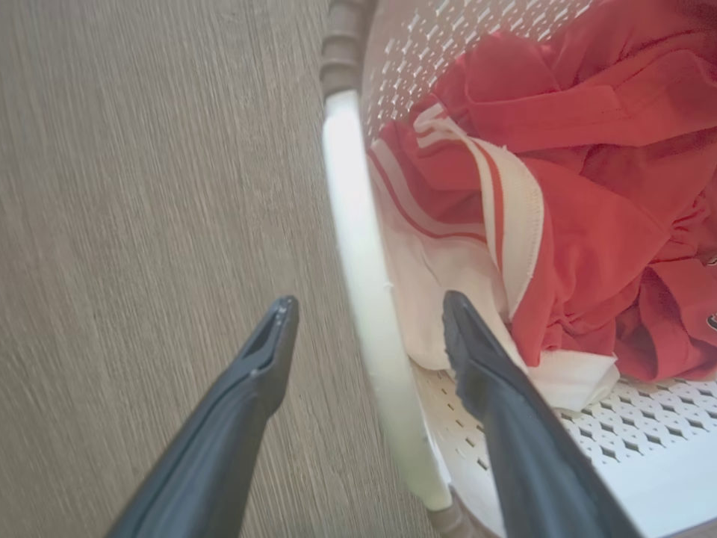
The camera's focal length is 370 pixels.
Query: the depth at the surface at [66, 324], in inches?
Result: Roughly 9.7 in.
Query: Estimate the true distance between the surface at [200, 107] and the surface at [101, 493]. I need it in inches.
Result: It's about 10.7 in.
Query: So how far away from us is the surface at [78, 201] in this picture, in inches?
Result: Its depth is about 9.4 in.
Query: Which would the camera see as farther away: the surface at [708, 249] or the surface at [101, 493]?
Result: Farther: the surface at [101, 493]
Query: how about the surface at [258, 509], is it farther than 20 in from the camera
Result: no
Query: Give me the range from the camera to the surface at [188, 158]. I need it in inches.
Result: Approximately 9.4 in.
Query: Let me know the depth of the surface at [200, 107]. I need it in inches.
Result: 9.3 in or so.
Query: Taking depth into account, what's the distance between the surface at [708, 249] and the surface at [78, 201], in inches?
Result: About 16.3 in apart.
